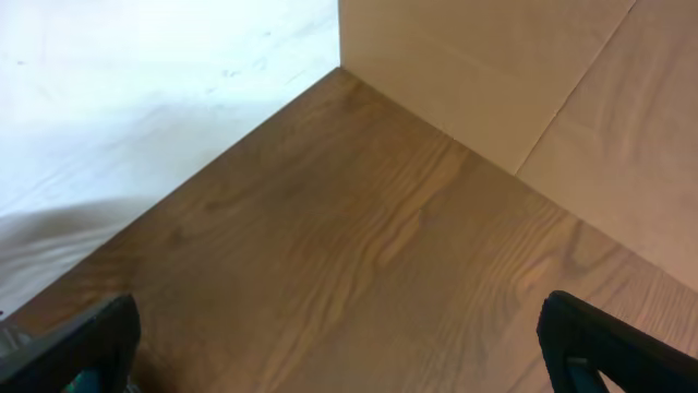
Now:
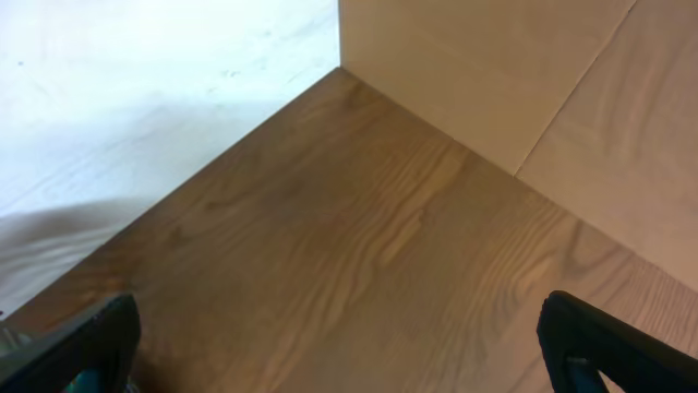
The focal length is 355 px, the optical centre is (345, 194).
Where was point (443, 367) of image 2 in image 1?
[443, 367]
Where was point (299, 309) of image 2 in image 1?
[299, 309]
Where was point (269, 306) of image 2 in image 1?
[269, 306]
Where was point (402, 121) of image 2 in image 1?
[402, 121]
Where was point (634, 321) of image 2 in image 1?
[634, 321]
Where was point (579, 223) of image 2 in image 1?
[579, 223]
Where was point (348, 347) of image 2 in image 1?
[348, 347]
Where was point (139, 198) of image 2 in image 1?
[138, 198]
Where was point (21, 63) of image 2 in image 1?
[20, 64]
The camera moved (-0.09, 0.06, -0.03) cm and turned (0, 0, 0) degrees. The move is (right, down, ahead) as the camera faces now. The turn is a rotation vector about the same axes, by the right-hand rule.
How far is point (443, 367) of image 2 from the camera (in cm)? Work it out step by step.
Same point in image 1: (443, 367)
Lens distortion: small
With the camera's turn undone = (443, 367) rotated by (0, 0, 0) degrees = (443, 367)
Shift in x = 443 - 443 = 0 px, too small to triangulate
Depth by eye: about 46.4 cm
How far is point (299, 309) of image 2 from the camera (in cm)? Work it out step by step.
Same point in image 1: (299, 309)
Lens distortion: small
With the camera's turn undone = (299, 309) rotated by (0, 0, 0) degrees = (299, 309)
Shift in x = 299 - 299 = 0 px, too small to triangulate
Depth by eye: about 50.6 cm
